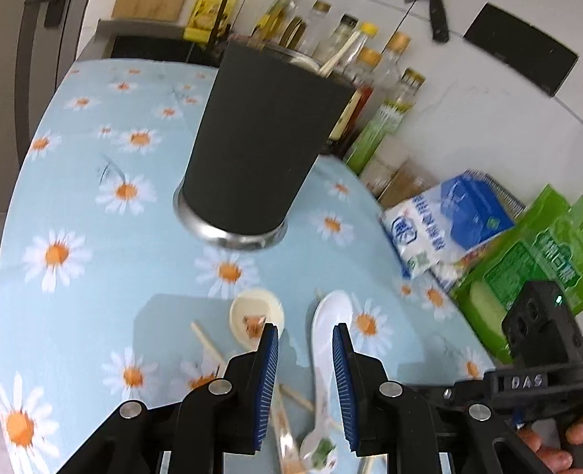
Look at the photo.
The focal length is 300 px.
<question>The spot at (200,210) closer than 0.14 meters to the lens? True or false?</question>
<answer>false</answer>
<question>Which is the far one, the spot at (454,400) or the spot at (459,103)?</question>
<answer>the spot at (459,103)</answer>
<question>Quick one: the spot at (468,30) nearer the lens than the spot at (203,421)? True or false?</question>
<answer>false</answer>
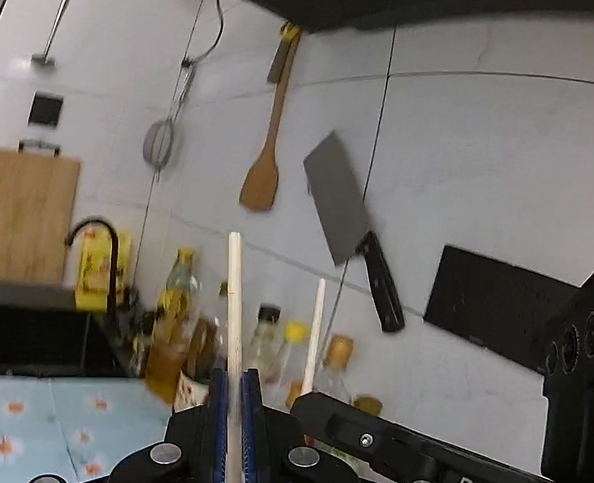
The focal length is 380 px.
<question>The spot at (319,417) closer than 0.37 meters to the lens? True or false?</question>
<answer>true</answer>
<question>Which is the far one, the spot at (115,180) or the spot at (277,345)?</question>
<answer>the spot at (115,180)</answer>
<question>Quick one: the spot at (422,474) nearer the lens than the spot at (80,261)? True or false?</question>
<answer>true</answer>
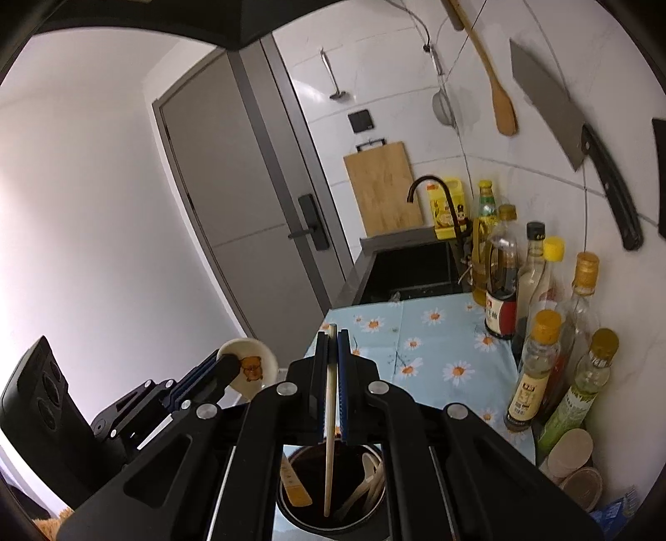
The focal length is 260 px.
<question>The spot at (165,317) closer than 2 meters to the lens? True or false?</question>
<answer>true</answer>
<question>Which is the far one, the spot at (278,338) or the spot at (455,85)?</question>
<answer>the spot at (278,338)</answer>
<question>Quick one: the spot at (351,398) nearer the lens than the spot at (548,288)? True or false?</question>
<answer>true</answer>
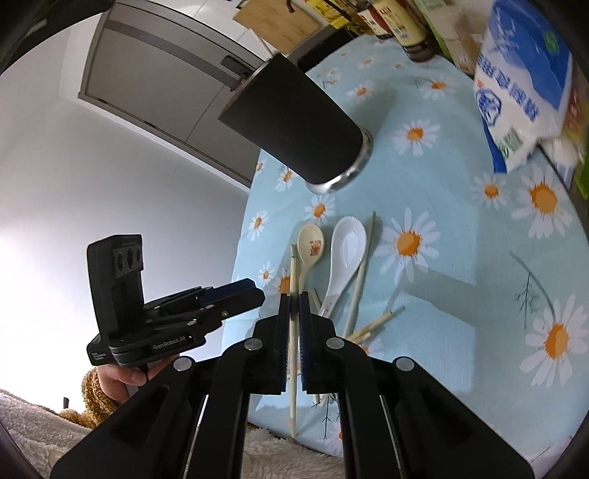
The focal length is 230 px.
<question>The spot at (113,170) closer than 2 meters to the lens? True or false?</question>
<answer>true</answer>
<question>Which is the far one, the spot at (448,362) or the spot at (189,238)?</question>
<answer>the spot at (189,238)</answer>
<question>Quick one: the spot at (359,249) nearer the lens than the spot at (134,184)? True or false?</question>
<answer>true</answer>
